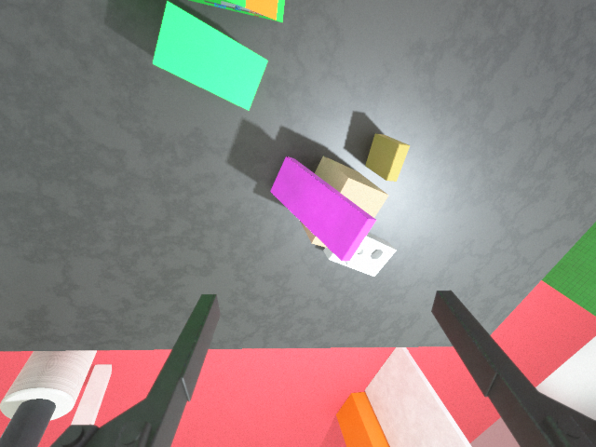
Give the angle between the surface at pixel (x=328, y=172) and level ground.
Around 90°
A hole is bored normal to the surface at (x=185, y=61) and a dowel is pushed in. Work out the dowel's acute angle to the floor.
Around 90°
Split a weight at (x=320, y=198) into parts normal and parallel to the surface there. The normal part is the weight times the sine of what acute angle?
Around 23°
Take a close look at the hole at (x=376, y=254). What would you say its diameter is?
Around 0.8 inches
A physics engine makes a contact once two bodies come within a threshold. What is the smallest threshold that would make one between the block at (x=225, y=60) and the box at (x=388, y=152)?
Around 6.4 inches
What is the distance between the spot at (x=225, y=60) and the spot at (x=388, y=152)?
Around 7.8 inches
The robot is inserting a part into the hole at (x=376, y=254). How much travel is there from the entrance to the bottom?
Around 0.6 inches
